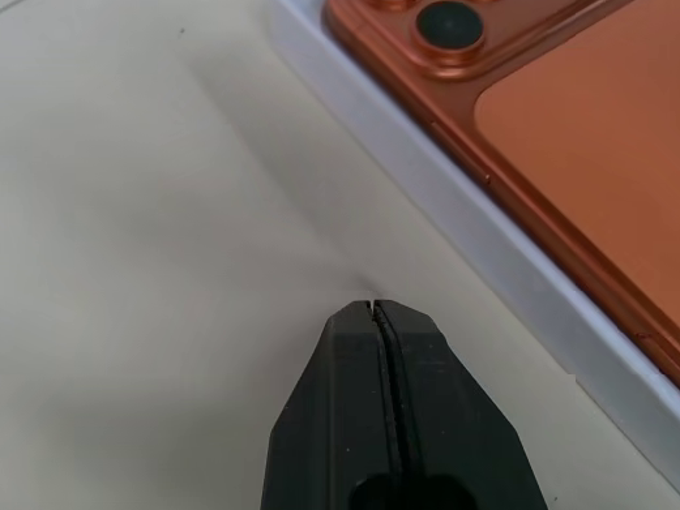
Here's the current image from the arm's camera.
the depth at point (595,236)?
8.7 centimeters
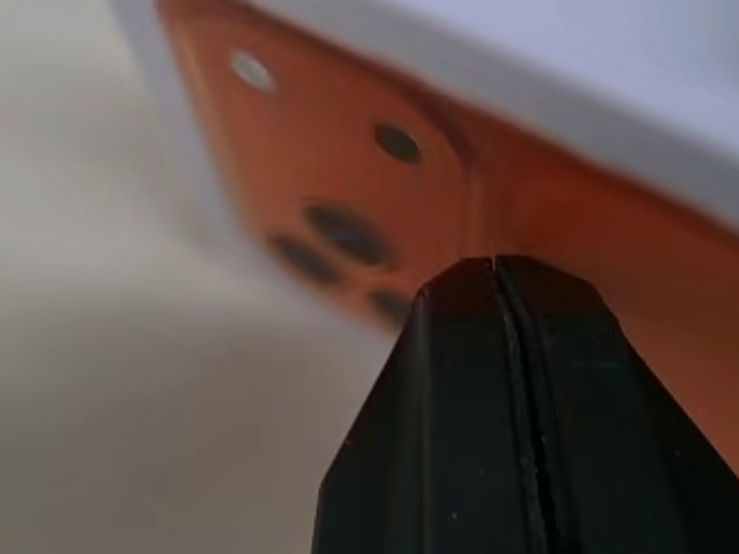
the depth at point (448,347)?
7.2 centimeters
